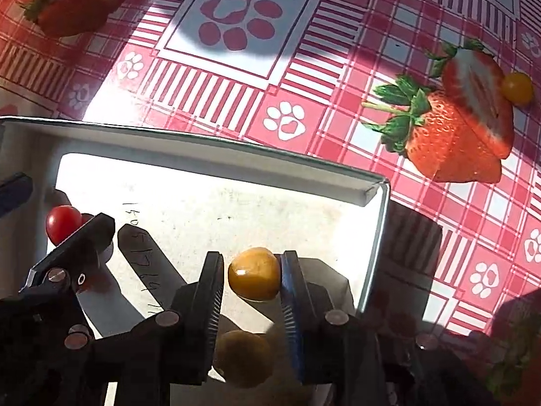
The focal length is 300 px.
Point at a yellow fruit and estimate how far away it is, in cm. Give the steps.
Position in the image: (255, 273)
Opposite edges: (254, 247), (254, 301)
Apparent size = 301 − 247 = 54 px
Real size ≈ 2.1 cm
Distance from the camera = focal length × real size ÷ apparent size = 300 × 2.1 ÷ 54 = 11.7 cm
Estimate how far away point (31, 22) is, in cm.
15.0
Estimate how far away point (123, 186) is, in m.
0.146
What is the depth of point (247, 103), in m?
0.142
